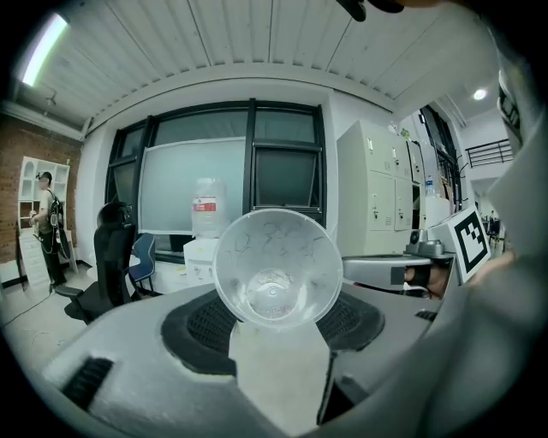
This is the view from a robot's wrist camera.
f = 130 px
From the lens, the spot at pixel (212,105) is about 1.37 meters away.
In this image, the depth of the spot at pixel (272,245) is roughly 0.09 meters.
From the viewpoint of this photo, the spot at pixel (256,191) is 1.57 meters away.
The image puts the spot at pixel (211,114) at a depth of 1.45 meters.
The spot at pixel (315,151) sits 1.47 meters from the camera.
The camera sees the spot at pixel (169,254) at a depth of 1.53 meters.
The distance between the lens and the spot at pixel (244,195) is 1.39 meters.
